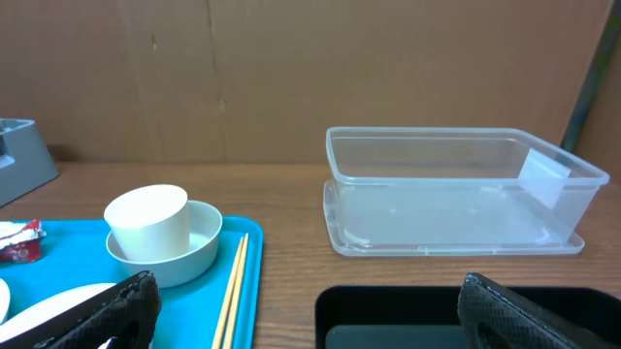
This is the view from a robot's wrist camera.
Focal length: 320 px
Which side of the image is free of the white cup, right or left?
A. left
B. right
Answer: B.
If one arm comes in from the left edge of the photo and another from the right, which arm is farther from the white cup, left or right?
A. left
B. right
Answer: B.
